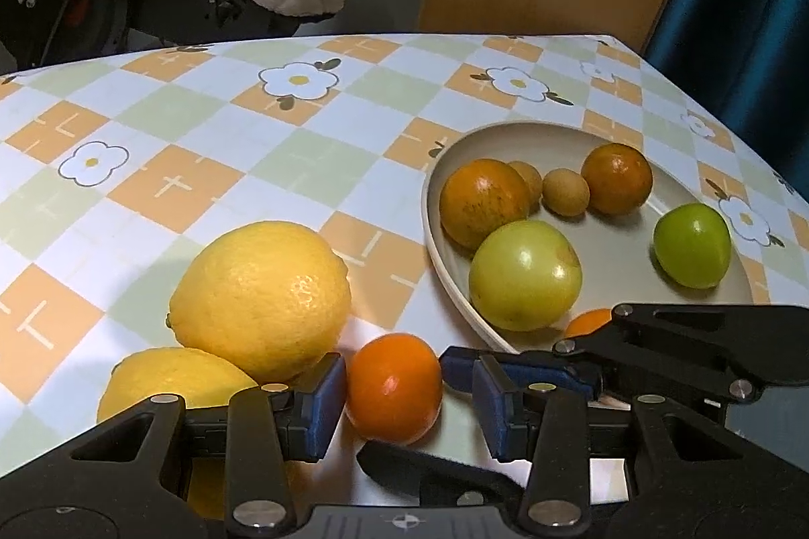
**Using a camera-centered coordinate system with x right, y down, z forward, where is the small orange mandarin, in centimetres?**
(-0.4, 4.7, 16.3)

